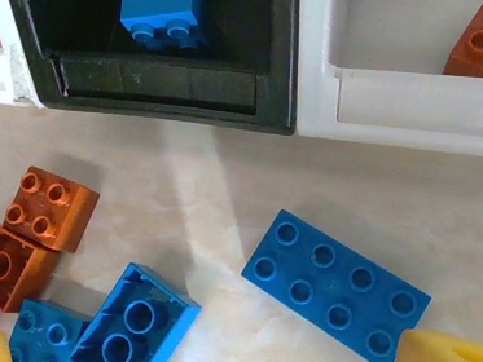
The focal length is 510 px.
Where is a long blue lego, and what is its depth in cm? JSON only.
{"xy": [354, 300], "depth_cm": 18.7}
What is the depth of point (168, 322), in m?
0.209
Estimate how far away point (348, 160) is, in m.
0.221
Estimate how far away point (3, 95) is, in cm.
24.4
